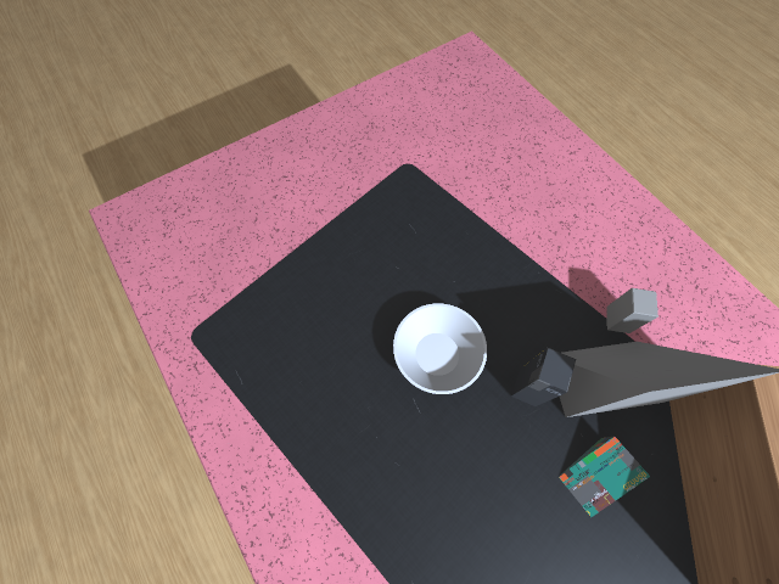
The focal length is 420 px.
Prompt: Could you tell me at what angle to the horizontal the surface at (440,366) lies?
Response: About 0°

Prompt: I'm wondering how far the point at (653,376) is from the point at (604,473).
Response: About 12.1 cm

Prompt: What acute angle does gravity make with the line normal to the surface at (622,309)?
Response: About 90°

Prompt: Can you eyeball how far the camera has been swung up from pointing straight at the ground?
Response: About 23°

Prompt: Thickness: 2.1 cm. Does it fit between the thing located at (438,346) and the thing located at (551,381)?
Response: Yes

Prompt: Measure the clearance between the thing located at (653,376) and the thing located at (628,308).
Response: About 0.9 cm

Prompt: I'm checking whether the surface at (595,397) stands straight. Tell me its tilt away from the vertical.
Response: About 0°

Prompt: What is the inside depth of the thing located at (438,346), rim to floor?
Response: About 2.6 cm

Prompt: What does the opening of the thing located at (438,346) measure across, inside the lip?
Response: About 8.6 cm

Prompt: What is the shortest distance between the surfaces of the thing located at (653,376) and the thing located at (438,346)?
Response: About 7.1 cm

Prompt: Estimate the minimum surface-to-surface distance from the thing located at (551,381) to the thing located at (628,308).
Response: About 9.1 cm

